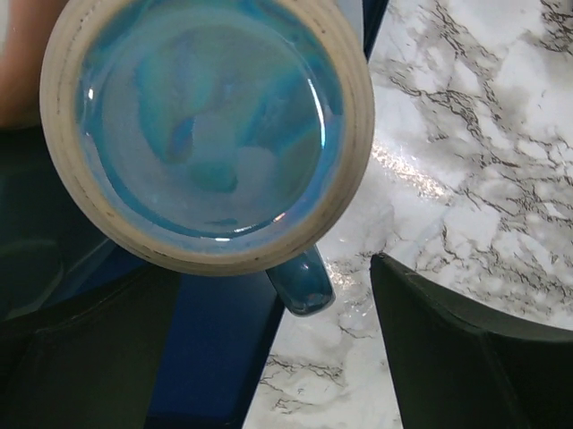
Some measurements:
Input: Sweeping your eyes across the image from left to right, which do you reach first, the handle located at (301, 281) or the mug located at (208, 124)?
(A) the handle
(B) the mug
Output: (B) the mug
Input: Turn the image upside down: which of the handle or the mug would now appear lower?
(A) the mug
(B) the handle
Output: (A) the mug
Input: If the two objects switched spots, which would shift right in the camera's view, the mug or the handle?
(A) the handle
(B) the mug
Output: (B) the mug
